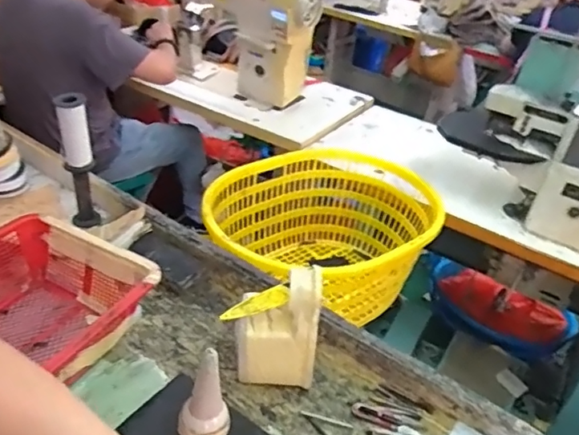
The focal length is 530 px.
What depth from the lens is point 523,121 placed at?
4.564 ft

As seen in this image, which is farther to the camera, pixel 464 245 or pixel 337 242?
pixel 464 245

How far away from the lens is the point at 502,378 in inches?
69.39

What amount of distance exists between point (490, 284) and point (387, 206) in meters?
0.635

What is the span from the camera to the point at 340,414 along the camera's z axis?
33.62 inches

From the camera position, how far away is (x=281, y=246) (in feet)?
5.175

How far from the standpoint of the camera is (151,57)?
1580 mm

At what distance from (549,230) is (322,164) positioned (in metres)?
0.628

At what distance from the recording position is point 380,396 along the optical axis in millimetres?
888

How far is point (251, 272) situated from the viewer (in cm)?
102.8

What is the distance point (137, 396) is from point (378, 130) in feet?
4.366

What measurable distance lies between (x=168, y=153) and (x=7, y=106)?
0.838 m

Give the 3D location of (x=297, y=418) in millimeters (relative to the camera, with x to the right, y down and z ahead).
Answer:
(13, 317, 841)

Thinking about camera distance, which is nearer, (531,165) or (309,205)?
(531,165)

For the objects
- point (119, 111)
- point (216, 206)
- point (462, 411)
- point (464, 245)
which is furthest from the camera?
point (119, 111)

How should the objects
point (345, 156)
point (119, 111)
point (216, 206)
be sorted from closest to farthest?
point (216, 206), point (345, 156), point (119, 111)

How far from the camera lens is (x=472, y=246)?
5.898 feet

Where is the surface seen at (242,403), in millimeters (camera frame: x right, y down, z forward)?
(-76, 301, 864)

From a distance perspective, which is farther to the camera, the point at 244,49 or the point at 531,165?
the point at 244,49

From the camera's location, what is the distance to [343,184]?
157.9 centimetres

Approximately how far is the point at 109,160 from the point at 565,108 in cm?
141.7

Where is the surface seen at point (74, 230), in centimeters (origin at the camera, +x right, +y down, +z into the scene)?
(-38.2, 2.4, 94.8)

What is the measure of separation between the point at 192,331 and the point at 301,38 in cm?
112.0
